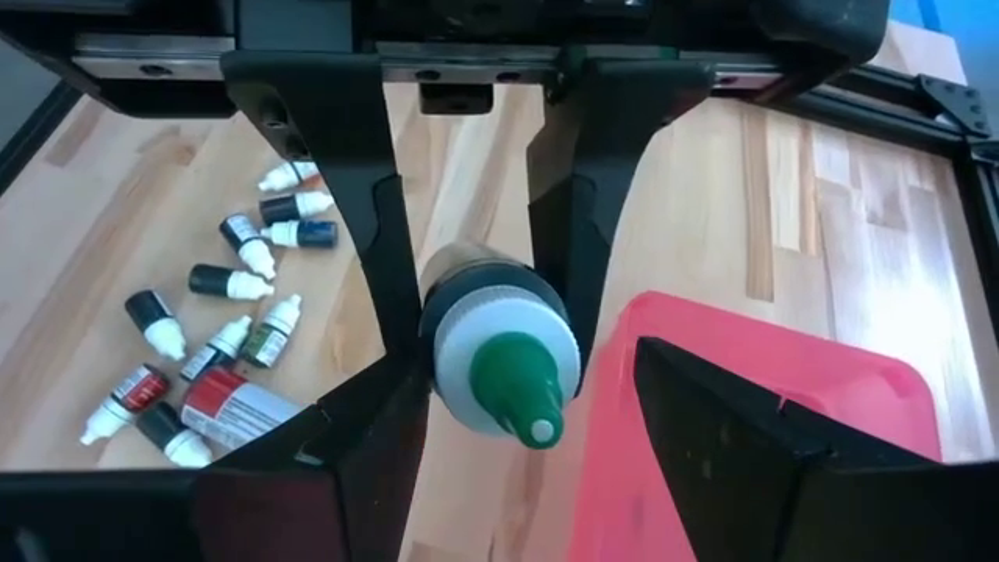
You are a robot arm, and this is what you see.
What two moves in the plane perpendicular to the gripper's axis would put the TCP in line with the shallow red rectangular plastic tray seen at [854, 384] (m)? 0.223 m to the right, then 0.123 m down
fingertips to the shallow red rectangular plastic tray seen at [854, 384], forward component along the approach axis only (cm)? 19.0 cm
